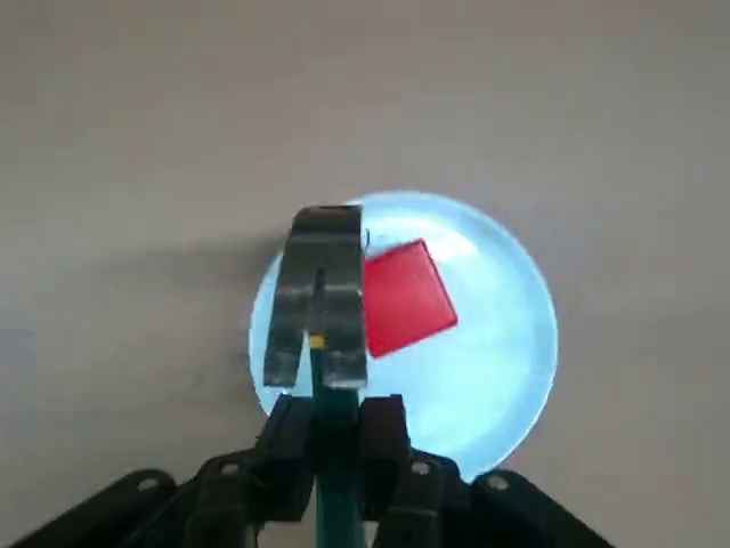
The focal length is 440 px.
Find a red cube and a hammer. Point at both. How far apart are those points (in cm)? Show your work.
Red cube: at (405, 297), depth ≈ 22.8 cm
Hammer: at (319, 308), depth ≈ 11.3 cm
Difference in the image plane ≈ 3.2 cm
Depth difference = 22.8 - 11.3 = 11.5 cm
Distance = √(difference in the image plane² + depth difference²) = √(3.2² + 11.5²) = 11.9 cm
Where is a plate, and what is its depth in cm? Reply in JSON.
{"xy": [501, 377], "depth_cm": 27.8}
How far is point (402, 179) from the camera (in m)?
0.27
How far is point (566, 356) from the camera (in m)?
0.28
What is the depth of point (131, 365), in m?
0.28
